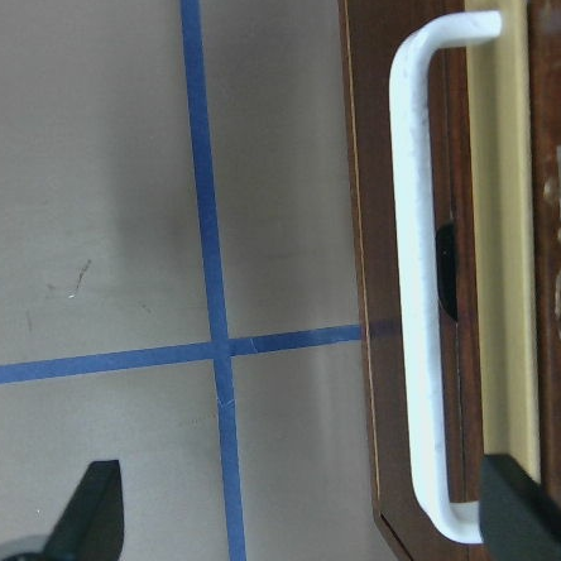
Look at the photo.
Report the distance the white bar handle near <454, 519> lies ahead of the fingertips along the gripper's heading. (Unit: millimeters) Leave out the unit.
26

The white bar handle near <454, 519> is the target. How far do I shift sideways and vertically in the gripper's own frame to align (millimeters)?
53 right and 29 down

